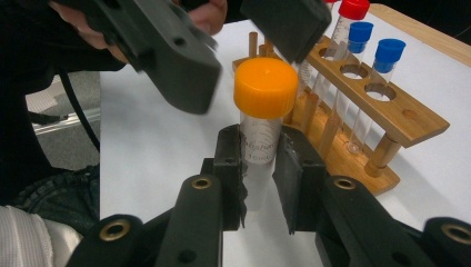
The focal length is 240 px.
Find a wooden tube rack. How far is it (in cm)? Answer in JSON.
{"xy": [411, 124], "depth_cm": 16.1}
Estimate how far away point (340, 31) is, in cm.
19.9
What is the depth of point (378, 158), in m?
0.20
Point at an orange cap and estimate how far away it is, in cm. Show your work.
Position in the image: (266, 86)
Opposite edges: (234, 88), (296, 88)
Size in pixels = 296 - 234 = 62 px
Real size ≈ 1.6 cm
Distance from the camera = focal length × real size / size in pixels = 240 × 1.6 / 62 = 6.2 cm
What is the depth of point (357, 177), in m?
0.21
